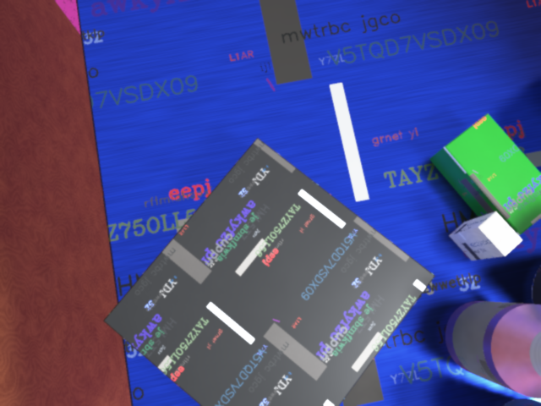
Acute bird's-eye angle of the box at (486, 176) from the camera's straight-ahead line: 38 deg
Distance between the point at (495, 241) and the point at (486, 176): 5.2 centimeters
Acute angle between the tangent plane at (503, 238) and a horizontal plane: 0 deg
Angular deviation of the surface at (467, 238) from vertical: 0 deg
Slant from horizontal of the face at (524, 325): 58 deg
